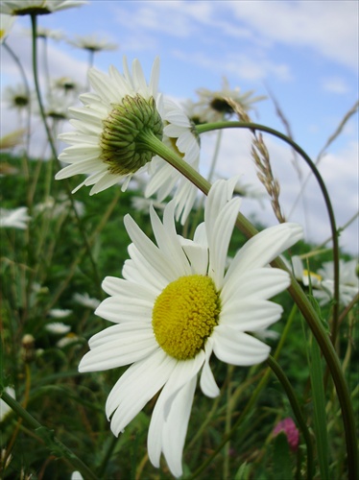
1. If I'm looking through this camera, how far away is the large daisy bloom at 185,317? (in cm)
It's 18.5 centimetres away.
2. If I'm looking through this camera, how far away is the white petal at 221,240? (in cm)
It's 18.0 centimetres away.
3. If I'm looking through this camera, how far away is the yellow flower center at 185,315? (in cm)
It's 18.5 centimetres away.
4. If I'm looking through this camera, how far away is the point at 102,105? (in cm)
It's 20.6 centimetres away.
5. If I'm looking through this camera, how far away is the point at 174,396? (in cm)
It's 17.6 centimetres away.
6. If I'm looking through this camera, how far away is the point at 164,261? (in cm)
It's 20.0 centimetres away.
